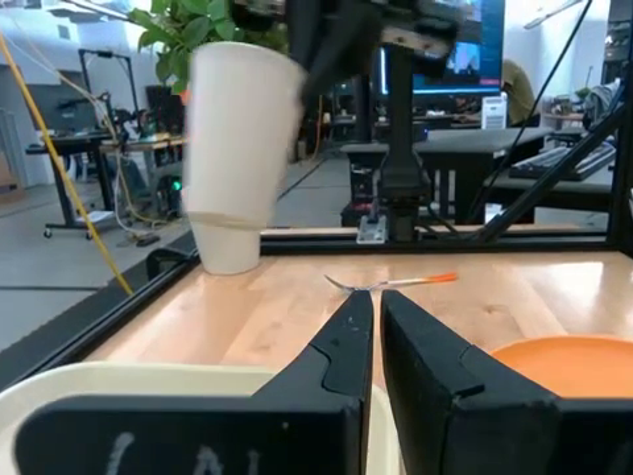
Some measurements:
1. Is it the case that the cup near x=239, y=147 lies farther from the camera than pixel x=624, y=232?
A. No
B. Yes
A. No
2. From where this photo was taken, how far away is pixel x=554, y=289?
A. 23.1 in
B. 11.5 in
A. 23.1 in
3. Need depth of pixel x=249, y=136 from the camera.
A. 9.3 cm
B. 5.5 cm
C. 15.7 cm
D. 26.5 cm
D. 26.5 cm
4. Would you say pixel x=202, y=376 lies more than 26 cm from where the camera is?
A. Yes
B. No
A. Yes
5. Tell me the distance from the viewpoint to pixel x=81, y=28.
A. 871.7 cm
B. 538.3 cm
B. 538.3 cm
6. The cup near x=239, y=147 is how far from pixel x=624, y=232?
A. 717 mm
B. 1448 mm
A. 717 mm
